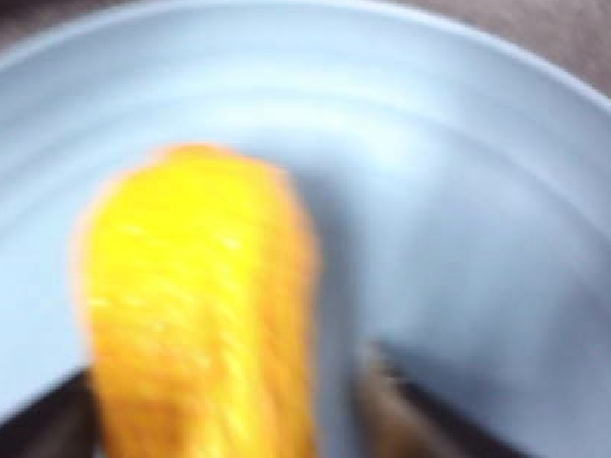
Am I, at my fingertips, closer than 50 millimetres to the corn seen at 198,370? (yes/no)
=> Yes.
